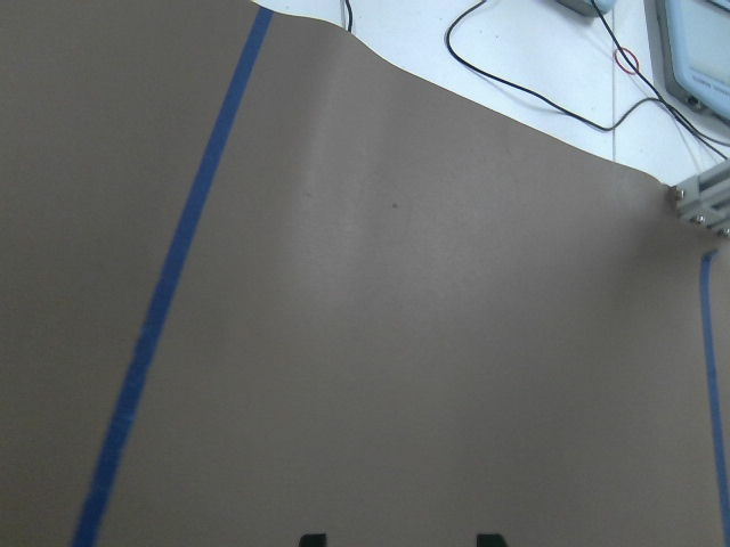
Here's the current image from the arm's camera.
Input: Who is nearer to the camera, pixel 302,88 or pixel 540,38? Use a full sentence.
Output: Looking at pixel 302,88 and pixel 540,38, what sits nearer the lens is pixel 302,88.
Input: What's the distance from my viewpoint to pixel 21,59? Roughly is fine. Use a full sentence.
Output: Seen from the camera, pixel 21,59 lies at a depth of 0.31 m.
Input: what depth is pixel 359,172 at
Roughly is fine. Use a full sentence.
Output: From the look of it, pixel 359,172 is 0.36 m from the camera.
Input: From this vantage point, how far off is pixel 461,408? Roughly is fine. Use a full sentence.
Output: Pixel 461,408 appears at a camera distance of 0.33 m.
